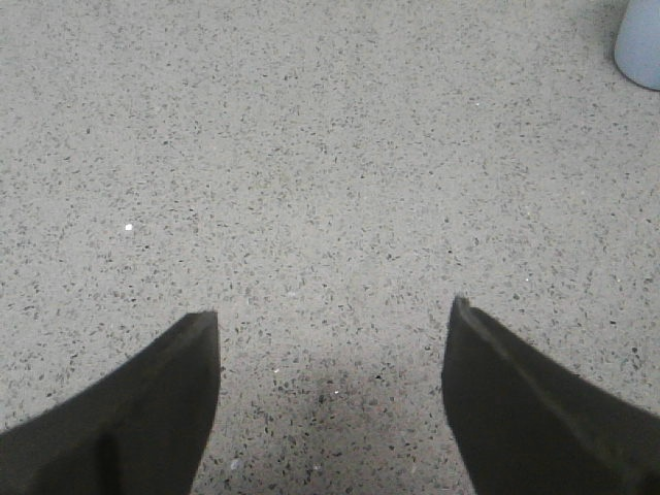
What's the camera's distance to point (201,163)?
30.2 cm

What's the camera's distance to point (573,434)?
7.0 cm

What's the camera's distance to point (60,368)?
24.4 cm

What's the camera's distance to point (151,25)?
35.8 cm

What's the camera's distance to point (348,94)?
33.0 cm

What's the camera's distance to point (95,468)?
6.7 cm

